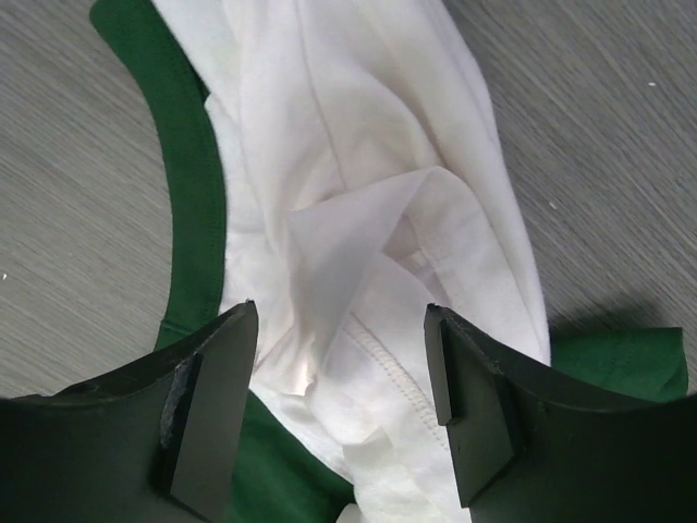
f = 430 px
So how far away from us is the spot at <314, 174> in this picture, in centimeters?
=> 15.9 cm from the camera.
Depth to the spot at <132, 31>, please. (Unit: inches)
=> Close to 6.4 in.
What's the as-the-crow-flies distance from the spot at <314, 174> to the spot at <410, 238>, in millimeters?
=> They're about 43 mm apart.
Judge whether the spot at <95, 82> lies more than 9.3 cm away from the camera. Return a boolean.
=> True
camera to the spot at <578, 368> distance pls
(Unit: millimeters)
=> Roughly 203 mm.
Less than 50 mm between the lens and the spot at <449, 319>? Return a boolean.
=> False
